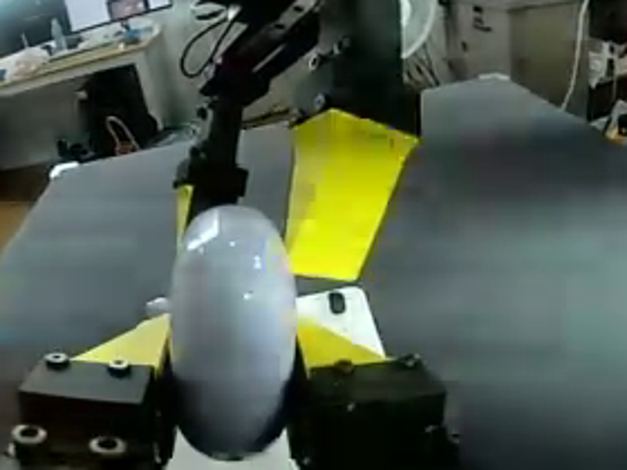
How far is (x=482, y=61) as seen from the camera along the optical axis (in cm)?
152.1

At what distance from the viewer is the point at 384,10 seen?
11.1 centimetres

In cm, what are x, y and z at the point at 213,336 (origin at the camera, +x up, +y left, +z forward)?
(-2.1, 1.9, 9.0)

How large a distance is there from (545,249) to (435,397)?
0.28 meters

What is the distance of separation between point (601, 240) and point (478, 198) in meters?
0.12

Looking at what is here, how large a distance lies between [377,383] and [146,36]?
217.5 centimetres

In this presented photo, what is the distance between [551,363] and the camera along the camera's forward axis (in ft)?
0.81

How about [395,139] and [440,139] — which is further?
[440,139]

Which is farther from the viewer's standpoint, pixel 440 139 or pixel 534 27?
pixel 534 27

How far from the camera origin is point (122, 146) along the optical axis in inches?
77.38

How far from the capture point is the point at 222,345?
0.09m

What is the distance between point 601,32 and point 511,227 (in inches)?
61.41

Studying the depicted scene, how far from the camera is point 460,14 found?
1.56 m

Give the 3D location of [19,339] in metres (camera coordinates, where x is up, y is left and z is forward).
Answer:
(-0.095, 0.227, 0.319)

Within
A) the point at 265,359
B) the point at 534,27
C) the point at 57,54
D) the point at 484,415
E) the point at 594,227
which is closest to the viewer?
the point at 265,359

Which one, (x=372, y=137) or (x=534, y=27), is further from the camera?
(x=534, y=27)

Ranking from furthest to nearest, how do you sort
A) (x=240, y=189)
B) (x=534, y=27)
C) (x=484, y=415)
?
1. (x=534, y=27)
2. (x=484, y=415)
3. (x=240, y=189)

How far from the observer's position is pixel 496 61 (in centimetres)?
143.3

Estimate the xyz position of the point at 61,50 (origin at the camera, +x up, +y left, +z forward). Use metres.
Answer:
(0.905, 1.261, 1.994)

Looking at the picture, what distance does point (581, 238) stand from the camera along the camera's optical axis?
330mm

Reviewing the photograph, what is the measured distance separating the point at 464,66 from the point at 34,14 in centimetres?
216.3

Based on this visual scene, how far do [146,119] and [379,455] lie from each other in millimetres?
2117

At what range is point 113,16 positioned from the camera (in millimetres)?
2079
